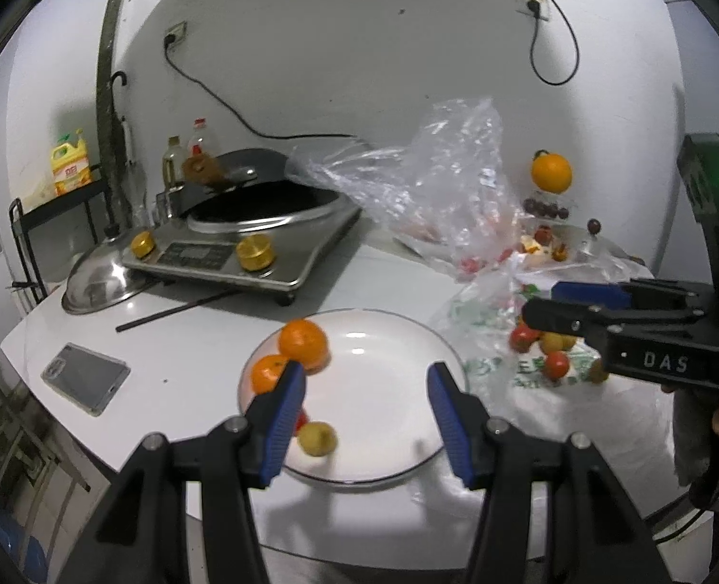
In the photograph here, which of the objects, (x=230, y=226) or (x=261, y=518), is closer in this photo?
(x=261, y=518)

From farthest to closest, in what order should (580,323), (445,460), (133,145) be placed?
(133,145)
(445,460)
(580,323)

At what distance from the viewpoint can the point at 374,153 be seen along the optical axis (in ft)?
1.69

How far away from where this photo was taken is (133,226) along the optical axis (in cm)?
79.3

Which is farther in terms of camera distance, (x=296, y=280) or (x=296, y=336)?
(x=296, y=280)

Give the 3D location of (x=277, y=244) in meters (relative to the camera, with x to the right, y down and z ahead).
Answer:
(-0.094, -0.054, 0.324)

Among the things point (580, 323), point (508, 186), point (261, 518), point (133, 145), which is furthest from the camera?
point (133, 145)

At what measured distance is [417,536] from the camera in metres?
0.13

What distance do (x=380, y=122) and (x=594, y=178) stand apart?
59.0cm

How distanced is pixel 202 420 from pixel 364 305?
0.744 feet

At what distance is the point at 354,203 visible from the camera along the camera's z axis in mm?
457

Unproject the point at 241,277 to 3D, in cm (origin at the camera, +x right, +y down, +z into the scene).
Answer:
(-12.5, -1.6, 29.4)

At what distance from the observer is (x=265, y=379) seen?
20.4cm

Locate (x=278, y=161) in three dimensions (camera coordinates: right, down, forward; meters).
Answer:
(-0.151, -0.241, 0.490)

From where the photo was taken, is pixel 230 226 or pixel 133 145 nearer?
pixel 230 226

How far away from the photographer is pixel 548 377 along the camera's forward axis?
0.24m

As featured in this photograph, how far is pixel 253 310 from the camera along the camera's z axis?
35.0cm

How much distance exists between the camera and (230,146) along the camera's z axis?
2.221ft

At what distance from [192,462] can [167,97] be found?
100.8 centimetres

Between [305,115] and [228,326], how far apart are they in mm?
565

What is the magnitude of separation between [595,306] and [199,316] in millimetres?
393

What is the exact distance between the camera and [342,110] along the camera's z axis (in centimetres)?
60.7
